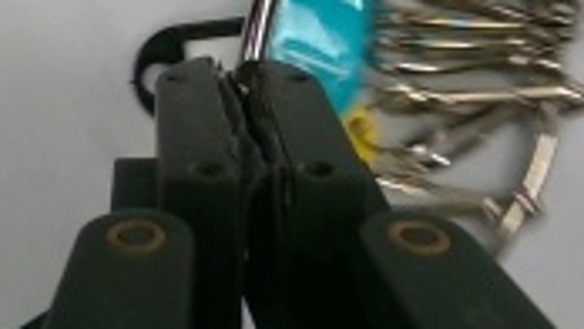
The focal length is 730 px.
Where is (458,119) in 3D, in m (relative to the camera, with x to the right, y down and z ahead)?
(0.032, -0.010, 0.154)

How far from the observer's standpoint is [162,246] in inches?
2.84

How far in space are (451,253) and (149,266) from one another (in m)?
0.03

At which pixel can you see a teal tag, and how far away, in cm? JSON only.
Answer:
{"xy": [317, 5], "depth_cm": 14.9}

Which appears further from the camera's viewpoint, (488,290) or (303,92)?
(303,92)

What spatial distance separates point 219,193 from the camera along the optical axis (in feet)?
0.26

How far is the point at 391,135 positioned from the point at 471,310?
9.0cm

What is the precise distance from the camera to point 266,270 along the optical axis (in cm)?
8.8

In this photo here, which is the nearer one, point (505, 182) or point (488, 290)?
point (488, 290)

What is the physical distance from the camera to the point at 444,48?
5.99 inches

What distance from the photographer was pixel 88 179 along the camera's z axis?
15.7cm

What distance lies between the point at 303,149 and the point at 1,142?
9.4 centimetres

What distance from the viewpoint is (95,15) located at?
156 mm

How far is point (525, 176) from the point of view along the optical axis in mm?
156

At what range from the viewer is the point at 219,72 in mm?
124

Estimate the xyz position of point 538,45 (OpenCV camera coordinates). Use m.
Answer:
(0.049, -0.024, 0.155)

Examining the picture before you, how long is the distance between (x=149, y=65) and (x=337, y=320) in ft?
0.29
